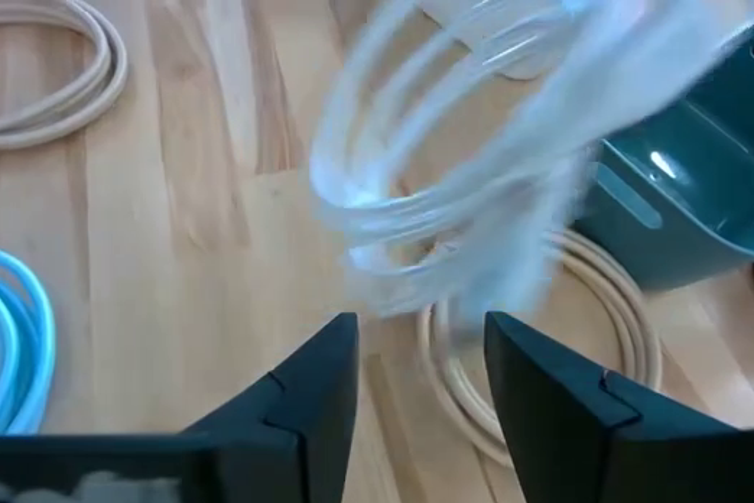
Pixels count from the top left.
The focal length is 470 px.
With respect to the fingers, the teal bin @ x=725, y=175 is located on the right.
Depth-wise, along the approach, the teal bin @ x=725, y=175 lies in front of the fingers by 25 cm.
